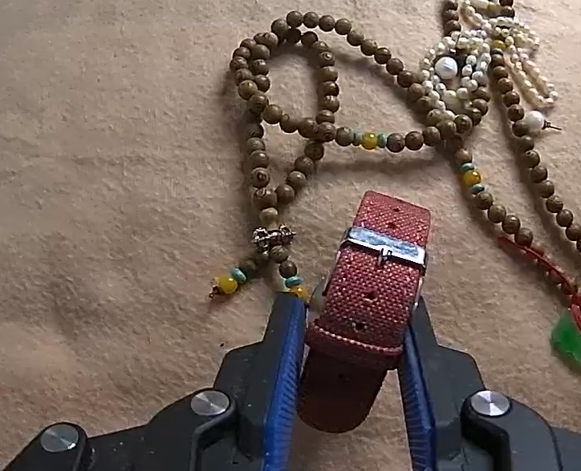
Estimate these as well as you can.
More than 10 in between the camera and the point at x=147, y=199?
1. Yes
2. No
2.
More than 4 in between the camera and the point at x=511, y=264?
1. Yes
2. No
1.
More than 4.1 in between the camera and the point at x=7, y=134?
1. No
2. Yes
2.
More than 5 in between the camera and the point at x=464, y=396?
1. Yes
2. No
2.
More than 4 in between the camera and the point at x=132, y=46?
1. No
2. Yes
2.
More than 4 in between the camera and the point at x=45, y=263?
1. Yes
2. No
1.
